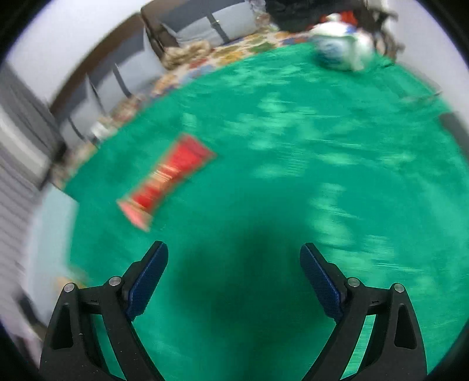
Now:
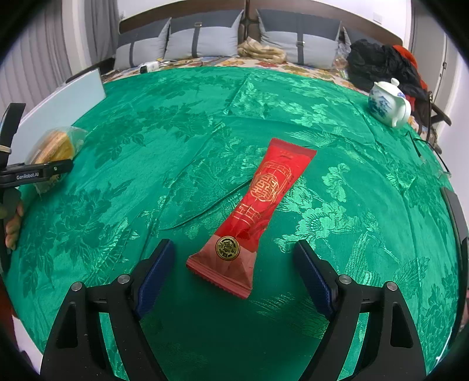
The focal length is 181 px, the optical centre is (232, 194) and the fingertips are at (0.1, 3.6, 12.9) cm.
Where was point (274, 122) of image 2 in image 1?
[237, 158]
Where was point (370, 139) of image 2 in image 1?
[344, 113]
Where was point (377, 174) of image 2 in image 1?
[371, 167]
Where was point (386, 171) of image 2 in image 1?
[379, 154]
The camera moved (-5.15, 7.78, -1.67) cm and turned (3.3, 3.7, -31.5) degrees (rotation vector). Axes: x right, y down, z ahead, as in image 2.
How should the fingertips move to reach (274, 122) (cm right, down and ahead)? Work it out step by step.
Same point in image 1: (237, 158)
Lens distortion: too large to triangulate
Depth ≈ 22.0 cm
Right of the camera ≈ 5.5 cm
Down from the camera ≈ -9.4 cm
Offset = (right, down, depth) - fingertips = (5.5, -9.4, 22.0) - (0.1, 3.6, 12.9) = (5.4, -13.0, 9.1) cm
Would the fingertips close on that exact spot? no
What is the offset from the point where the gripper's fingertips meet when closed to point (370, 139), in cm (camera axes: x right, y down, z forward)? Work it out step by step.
Same point in image 1: (344, 113)
Lens distortion: too large to triangulate
Depth ≈ 21.0 cm
Right of the camera ≈ 21.5 cm
Down from the camera ≈ -8.5 cm
Offset = (right, down, depth) - fingertips = (21.5, -8.5, 21.0) - (0.1, 3.6, 12.9) = (21.4, -12.1, 8.1) cm
Would the fingertips close on that exact spot? no
